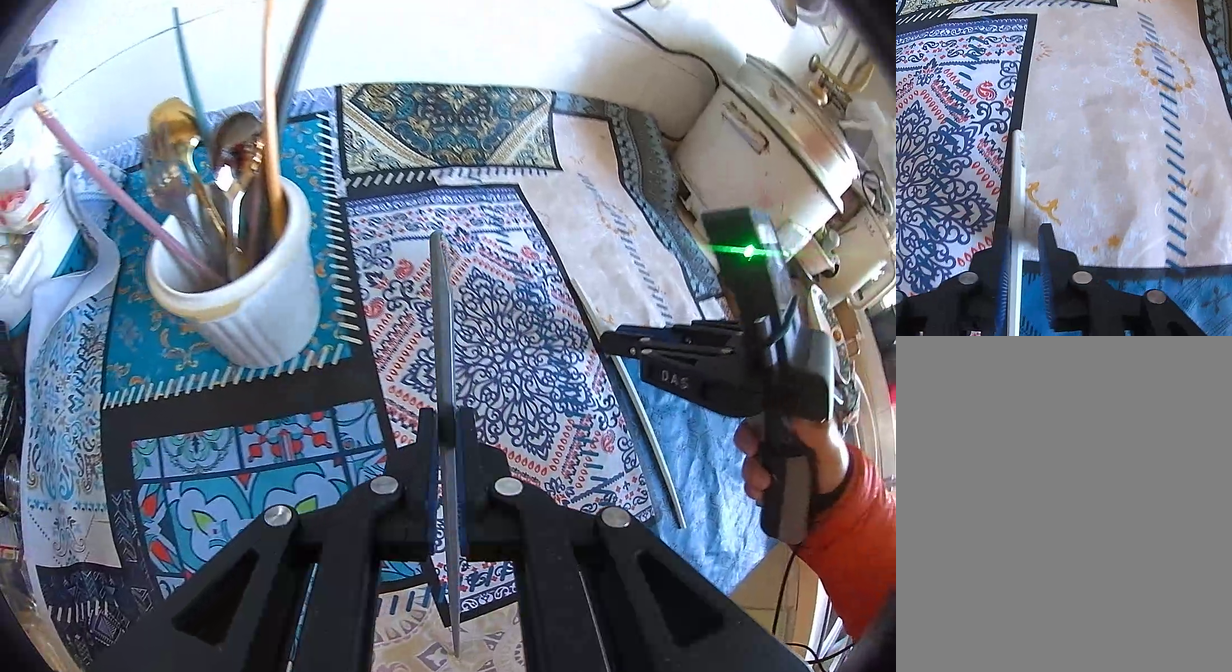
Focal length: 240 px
the point at (x=1083, y=100) camera depth (millimeters)	153
depth reading for the point at (x=979, y=16) (millimeters)	179
point-to-point distance the point at (x=999, y=202)–the point at (x=912, y=101) (millimeters)	105
